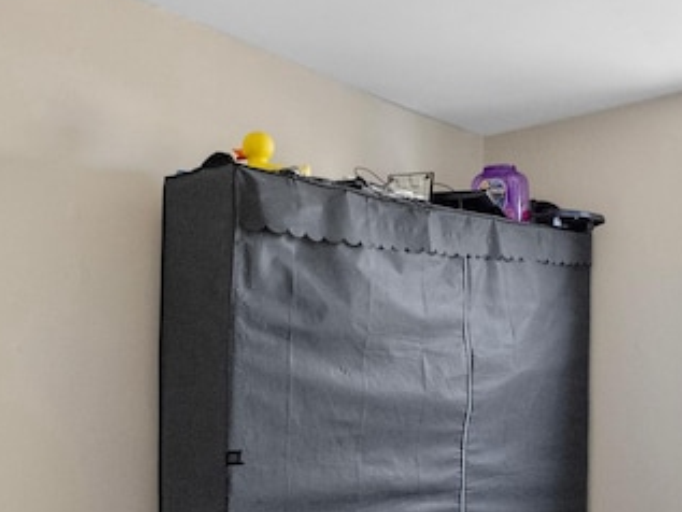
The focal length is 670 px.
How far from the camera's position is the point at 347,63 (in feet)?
9.24

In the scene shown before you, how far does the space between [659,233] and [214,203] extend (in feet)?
6.72

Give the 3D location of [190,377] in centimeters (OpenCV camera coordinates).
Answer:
(-45, 38, 215)

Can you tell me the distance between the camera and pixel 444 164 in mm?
3508

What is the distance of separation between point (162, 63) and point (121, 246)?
0.64 metres

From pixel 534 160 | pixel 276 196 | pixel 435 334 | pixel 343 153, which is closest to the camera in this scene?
pixel 276 196

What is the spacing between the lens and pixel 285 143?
2777 millimetres

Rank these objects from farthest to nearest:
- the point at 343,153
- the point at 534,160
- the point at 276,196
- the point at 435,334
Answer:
the point at 534,160 → the point at 343,153 → the point at 435,334 → the point at 276,196

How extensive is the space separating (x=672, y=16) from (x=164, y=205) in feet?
6.01

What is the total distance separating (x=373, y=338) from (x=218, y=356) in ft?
1.77

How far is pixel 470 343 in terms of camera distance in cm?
263

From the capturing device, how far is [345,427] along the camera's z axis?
2229 mm

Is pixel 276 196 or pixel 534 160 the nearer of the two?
pixel 276 196

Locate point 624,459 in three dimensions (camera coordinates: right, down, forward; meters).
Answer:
(1.36, 0.97, 3.01)

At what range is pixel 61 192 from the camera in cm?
220

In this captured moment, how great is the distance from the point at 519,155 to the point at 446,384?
159 cm

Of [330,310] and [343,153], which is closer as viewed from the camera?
[330,310]

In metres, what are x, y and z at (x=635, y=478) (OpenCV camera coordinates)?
(1.39, 1.05, 2.95)

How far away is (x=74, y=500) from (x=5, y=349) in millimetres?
495

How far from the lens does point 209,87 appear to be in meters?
2.56

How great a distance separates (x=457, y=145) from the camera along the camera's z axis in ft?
11.8

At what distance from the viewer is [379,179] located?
123 inches

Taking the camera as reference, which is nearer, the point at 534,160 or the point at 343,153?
the point at 343,153
